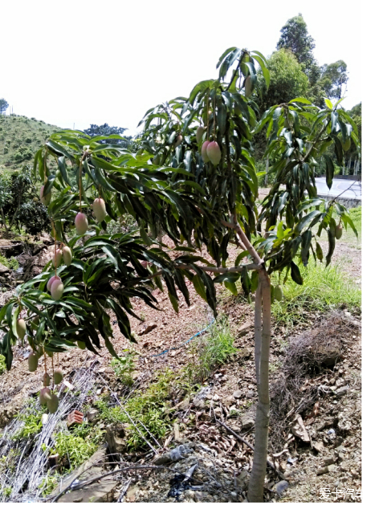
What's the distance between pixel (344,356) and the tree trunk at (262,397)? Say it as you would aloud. ninety-four centimetres
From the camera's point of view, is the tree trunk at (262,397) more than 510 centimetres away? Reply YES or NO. NO
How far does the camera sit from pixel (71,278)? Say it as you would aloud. two hundred thirty-nine centimetres
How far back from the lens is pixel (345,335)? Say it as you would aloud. three hundred fifty-two centimetres
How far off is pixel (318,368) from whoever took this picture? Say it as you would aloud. three hundred forty-one centimetres
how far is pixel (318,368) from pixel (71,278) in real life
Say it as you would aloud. one hundred seventy-two centimetres
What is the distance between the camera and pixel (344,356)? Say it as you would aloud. three hundred thirty-nine centimetres
